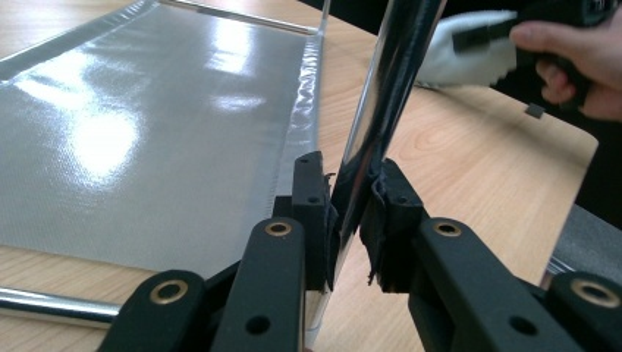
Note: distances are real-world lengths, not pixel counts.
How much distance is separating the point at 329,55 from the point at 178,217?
0.340 m

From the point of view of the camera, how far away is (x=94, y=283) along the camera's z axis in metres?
0.144

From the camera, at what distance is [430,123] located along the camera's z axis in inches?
13.44

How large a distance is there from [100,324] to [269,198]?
0.354 ft

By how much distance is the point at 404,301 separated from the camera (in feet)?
0.553

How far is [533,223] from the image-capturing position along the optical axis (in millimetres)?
242

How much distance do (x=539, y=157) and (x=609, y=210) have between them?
112.6 centimetres

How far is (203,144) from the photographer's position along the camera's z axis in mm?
236

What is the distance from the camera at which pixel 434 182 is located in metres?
0.258

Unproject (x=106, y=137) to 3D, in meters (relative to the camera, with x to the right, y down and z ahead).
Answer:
(-0.143, -0.027, 0.222)

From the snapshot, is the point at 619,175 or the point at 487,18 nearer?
the point at 487,18

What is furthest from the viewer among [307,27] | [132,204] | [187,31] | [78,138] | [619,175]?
[619,175]

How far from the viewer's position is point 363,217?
0.098 m

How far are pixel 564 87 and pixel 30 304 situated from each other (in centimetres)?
43.0

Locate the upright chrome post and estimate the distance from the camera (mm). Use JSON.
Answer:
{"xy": [389, 94], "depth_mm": 76}

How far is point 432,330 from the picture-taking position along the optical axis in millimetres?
68

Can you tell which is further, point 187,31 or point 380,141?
point 187,31

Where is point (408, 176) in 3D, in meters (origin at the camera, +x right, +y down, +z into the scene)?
(0.080, 0.001, 0.255)
